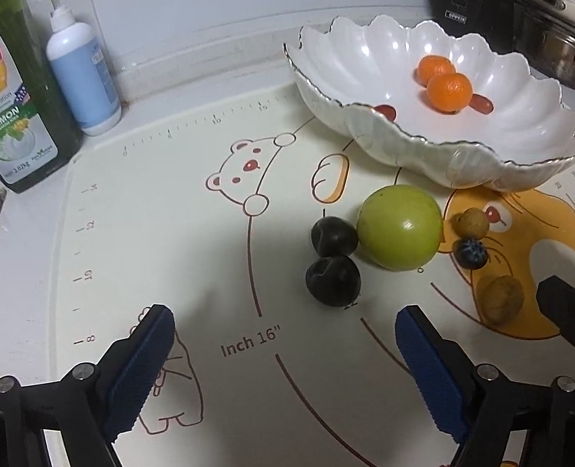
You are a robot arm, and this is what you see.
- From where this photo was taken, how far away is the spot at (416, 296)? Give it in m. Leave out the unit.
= 0.167
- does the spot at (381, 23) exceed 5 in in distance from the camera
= yes
